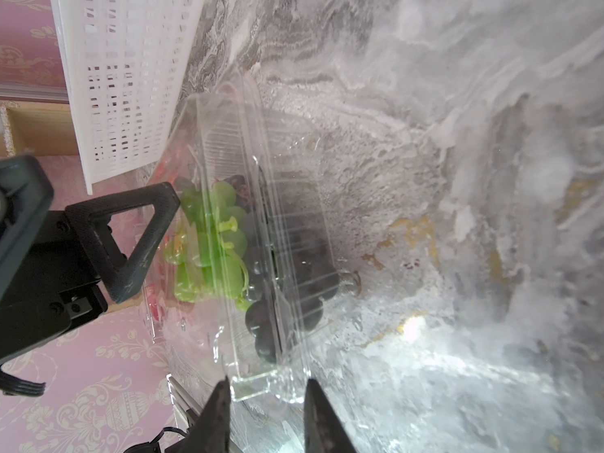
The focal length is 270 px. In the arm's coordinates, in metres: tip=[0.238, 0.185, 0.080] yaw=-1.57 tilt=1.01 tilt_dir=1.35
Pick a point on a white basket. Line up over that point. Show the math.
White basket: at (125, 41)
Going straight down, the gripper lands at: (390, 329)
Offset right in the picture: about -0.194 m
Offset up in the picture: about 0.153 m
Picture right, in the arm's axes = (cos(yaw), sin(yaw)) = (cos(-1.57), sin(-1.57)) = (0.001, -1.000)
Picture up, in the arm's axes = (-sin(yaw), cos(yaw)) = (1.000, 0.001)
Move = offset right * picture right + offset up * picture up = -0.194 * (0.001, -1.000) + 0.153 * (1.000, 0.001) = (0.153, 0.194) m
Target = tip + move = (0.238, 0.185) + (0.153, 0.194) = (0.391, 0.379) m
Distance to move = sqrt(0.153^2 + 0.194^2) = 0.247 m
Lined up already (within 0.02 m)? 0.247 >= 0.02, so no
